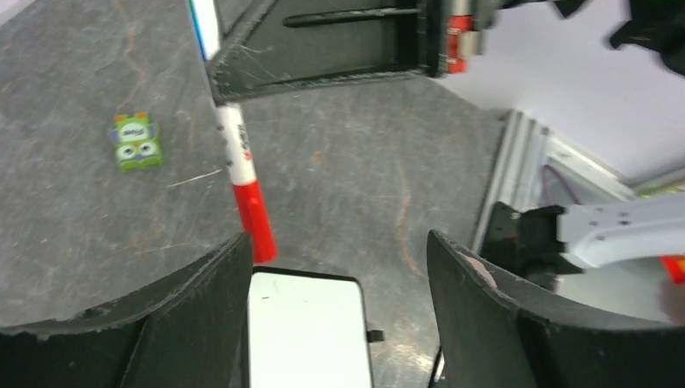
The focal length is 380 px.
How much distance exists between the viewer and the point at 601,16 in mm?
520

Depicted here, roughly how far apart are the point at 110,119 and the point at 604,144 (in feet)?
2.668

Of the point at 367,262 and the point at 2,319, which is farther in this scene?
the point at 367,262

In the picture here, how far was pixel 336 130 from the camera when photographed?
1.885 ft

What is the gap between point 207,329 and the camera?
0.300 feet

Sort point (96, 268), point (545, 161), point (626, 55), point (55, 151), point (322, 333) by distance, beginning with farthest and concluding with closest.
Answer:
point (545, 161), point (626, 55), point (55, 151), point (96, 268), point (322, 333)

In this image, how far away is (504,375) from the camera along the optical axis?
0.236ft

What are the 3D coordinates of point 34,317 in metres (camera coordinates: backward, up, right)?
(-0.384, -0.128, -0.317)

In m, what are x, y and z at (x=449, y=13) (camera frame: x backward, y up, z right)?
(-0.128, 0.062, 0.037)

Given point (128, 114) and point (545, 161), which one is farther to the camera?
point (545, 161)

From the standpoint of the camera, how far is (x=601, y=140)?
68.7cm

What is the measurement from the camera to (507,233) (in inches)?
23.20

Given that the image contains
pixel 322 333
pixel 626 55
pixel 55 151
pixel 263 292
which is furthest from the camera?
pixel 626 55

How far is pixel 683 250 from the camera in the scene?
355 millimetres

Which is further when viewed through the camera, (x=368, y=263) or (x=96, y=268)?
(x=368, y=263)

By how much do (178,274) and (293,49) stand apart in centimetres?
8.7

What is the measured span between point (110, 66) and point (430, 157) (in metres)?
0.482

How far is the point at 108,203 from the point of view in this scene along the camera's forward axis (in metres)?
0.443

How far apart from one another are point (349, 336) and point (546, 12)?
0.530m

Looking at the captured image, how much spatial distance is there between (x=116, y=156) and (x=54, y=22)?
0.711ft

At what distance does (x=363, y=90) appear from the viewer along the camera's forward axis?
618 mm

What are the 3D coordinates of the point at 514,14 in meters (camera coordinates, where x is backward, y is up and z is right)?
(-0.566, 0.273, 0.261)

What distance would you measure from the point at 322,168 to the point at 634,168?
60.8cm
